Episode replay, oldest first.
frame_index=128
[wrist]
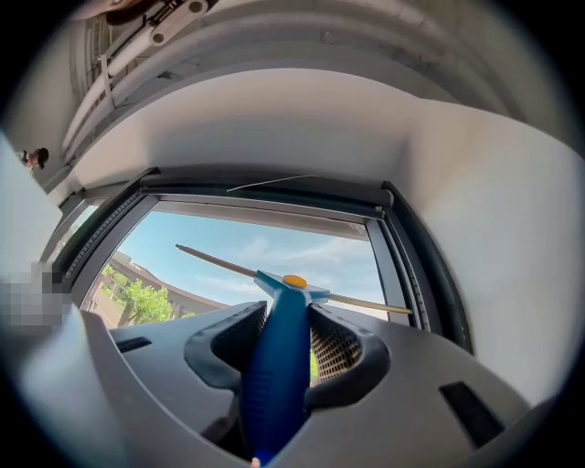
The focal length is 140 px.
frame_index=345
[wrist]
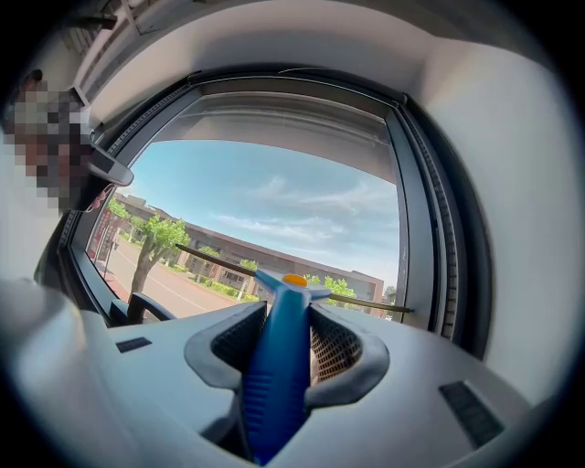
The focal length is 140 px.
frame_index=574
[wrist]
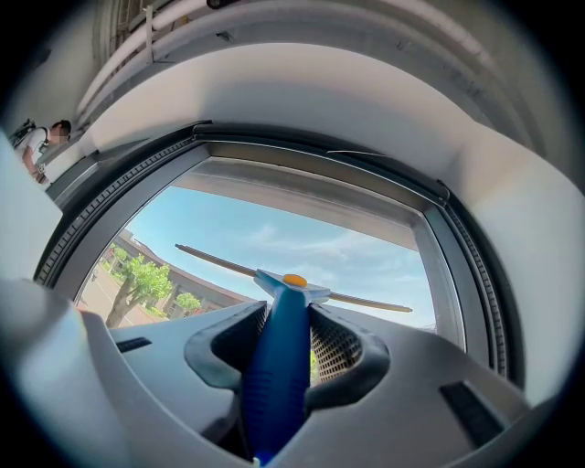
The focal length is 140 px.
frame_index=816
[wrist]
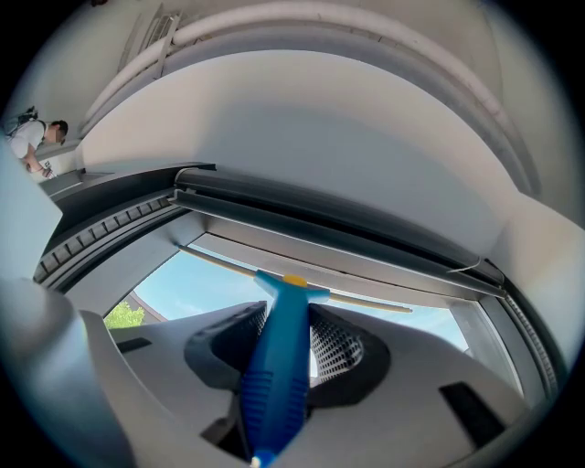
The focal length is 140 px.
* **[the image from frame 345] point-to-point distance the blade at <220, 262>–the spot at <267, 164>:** 14.1 inches.
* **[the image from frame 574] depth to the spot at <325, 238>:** 14.8 inches.
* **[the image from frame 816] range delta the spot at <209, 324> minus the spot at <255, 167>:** -7.6 inches.
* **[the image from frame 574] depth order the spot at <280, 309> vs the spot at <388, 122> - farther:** The spot at <388, 122>.
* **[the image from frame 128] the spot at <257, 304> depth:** 3.5 inches.
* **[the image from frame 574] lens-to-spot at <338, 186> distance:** 15.6 inches.
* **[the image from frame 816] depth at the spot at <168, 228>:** 5.7 inches.
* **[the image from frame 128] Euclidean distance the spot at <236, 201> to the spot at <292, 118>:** 10.7 inches.
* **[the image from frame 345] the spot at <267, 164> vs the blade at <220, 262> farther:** The spot at <267, 164>.
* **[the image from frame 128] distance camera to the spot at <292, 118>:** 10.9 inches.
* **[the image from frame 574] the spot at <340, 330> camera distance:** 2.5 inches.
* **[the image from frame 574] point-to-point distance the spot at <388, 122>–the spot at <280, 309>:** 19.7 inches.
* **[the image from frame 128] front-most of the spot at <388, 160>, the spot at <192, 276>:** The spot at <388, 160>.
